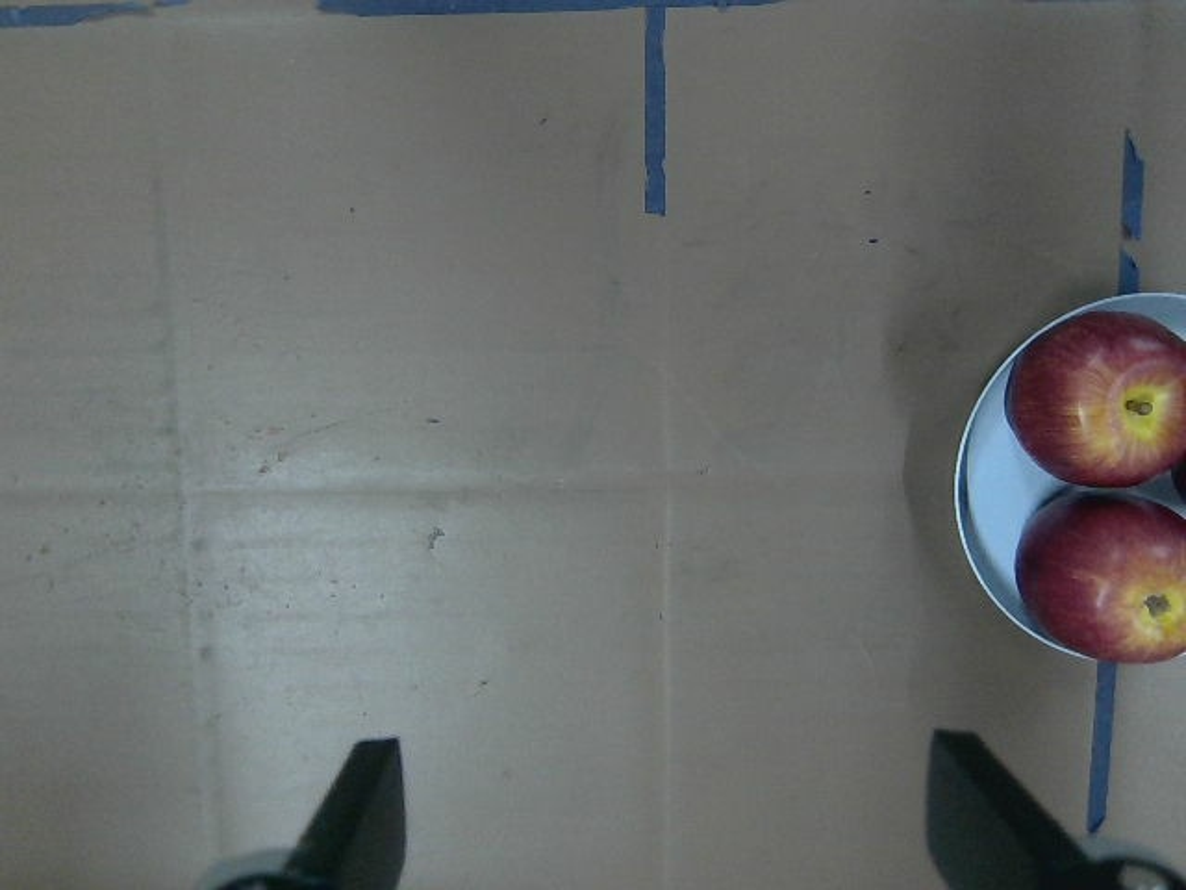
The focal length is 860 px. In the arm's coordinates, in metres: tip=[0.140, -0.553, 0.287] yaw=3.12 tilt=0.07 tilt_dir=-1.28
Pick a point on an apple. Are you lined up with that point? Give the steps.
Apple: at (1097, 384)
Spot straight below the gripper: (633, 529)
Offset right in the image ≈ 0.198 m
Offset up in the image ≈ 0.068 m
Image right, in the arm's axes = (cos(yaw), sin(yaw)) = (cos(3.12), sin(3.12)) = (-1.000, 0.022)
Image up, in the arm's axes = (-sin(yaw), cos(yaw)) = (-0.022, -1.000)
Move = offset right · image right + offset up · image up = 0.198 · (-1.000, 0.022) + 0.068 · (-0.022, -1.000) = (-0.199, -0.064) m
Goal = tip + move = (0.140, -0.553) + (-0.199, -0.064) = (-0.059, -0.617) m
Length of the move = √((-0.199)² + (-0.064)²) = 0.209 m
Lined up (within 0.02 m)? 0.209 ≥ 0.02, so no
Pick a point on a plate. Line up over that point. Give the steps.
Plate: at (1003, 486)
Spot straight below the gripper: (633, 529)
Offset right in the image ≈ 0.186 m
Offset up in the image ≈ 0.019 m
Image right, in the arm's axes = (cos(yaw), sin(yaw)) = (cos(3.12), sin(3.12)) = (-1.000, 0.022)
Image up, in the arm's axes = (-sin(yaw), cos(yaw)) = (-0.022, -1.000)
Move = offset right · image right + offset up · image up = 0.186 · (-1.000, 0.022) + 0.019 · (-0.022, -1.000) = (-0.186, -0.015) m
Goal = tip + move = (0.140, -0.553) + (-0.186, -0.015) = (-0.046, -0.568) m
Length of the move = √((-0.186)² + (-0.015)²) = 0.187 m
Already lined up (within 0.02 m)? 0.187 ≥ 0.02, so no
